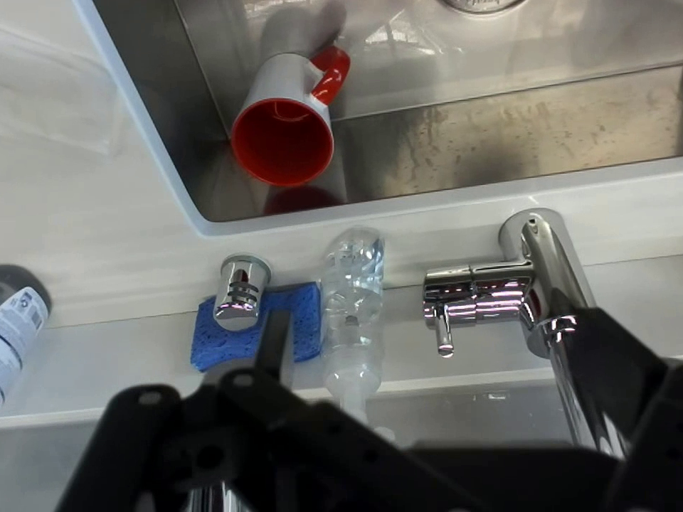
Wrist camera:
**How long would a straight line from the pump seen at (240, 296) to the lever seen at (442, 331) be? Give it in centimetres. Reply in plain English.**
Estimated: 17.4 cm.

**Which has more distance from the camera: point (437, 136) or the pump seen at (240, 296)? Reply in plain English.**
It's point (437, 136).

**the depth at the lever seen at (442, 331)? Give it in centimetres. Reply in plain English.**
The lever seen at (442, 331) sits about 34.4 cm away.

